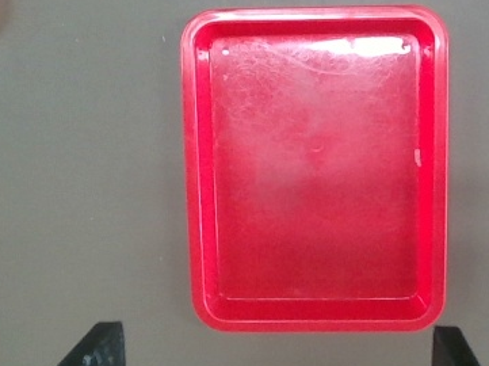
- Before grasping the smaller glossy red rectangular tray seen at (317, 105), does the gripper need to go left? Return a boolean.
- false
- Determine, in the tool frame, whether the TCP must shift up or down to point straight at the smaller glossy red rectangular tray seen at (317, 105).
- up
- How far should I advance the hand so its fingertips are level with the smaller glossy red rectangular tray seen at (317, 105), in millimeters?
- 397 mm
